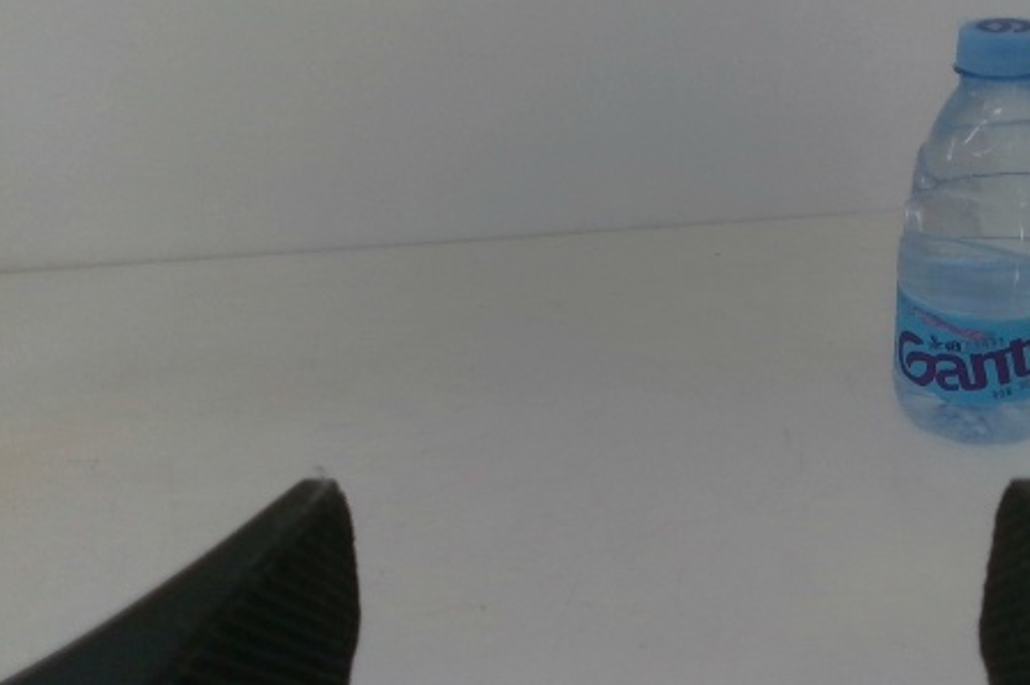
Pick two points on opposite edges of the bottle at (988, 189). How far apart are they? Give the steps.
Physical span ≈ 15.9 cm
Edges: (973, 442), (999, 20)
Apparent span = sqrt((999 - 973)^2 + (442 - 20)^2) = 423 px
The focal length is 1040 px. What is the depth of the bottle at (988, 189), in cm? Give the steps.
Depth = focal length * physical span / apparent span = 1040 * 15.9 / 423 = 39.1 cm
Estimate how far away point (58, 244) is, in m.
0.630
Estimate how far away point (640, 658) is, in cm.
32.6
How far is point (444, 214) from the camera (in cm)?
62.0
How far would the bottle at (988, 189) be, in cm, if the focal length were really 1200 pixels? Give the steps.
Depth = focal length * physical span / apparent span = 1200 * 15.9 / 423 = 45.1 cm
